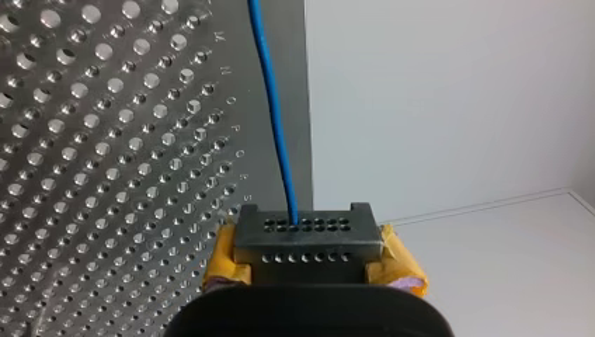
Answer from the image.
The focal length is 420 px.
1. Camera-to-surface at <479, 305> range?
108.3 centimeters.
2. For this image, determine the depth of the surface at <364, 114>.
104.5 centimeters.
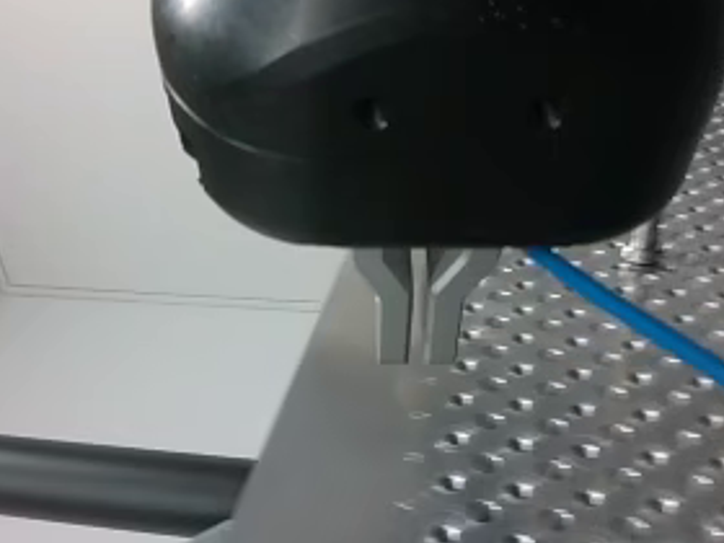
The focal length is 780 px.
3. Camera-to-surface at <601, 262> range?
34.9 centimeters.
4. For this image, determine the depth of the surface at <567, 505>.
22.6 centimeters.
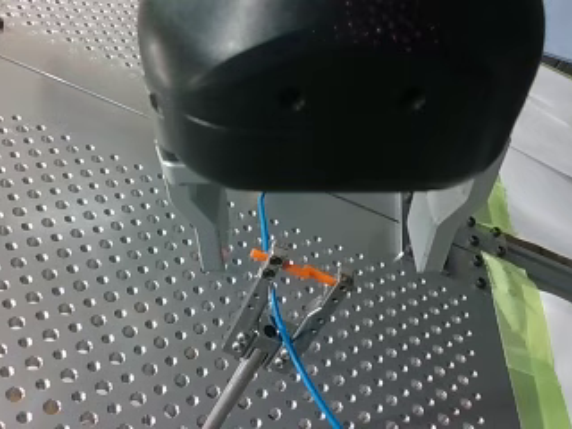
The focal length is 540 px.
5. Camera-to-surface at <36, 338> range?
30.8 centimeters.
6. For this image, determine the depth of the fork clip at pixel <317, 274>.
19.6 centimeters.
